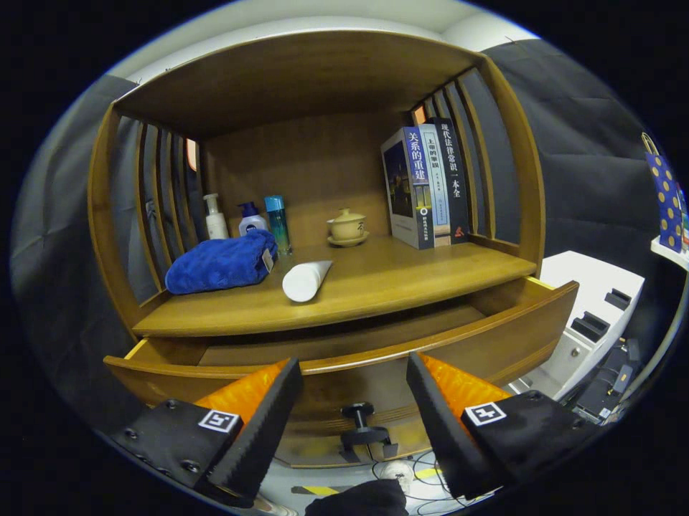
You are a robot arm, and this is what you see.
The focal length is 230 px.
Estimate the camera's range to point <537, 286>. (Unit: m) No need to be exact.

about 0.23 meters

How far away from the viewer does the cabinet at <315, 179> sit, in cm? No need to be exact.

about 56 centimeters

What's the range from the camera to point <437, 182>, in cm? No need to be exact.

about 38 centimeters

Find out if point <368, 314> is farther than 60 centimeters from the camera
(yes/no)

no

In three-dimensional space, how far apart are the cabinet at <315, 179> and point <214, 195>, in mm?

about 255 millimeters

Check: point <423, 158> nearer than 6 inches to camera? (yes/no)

no

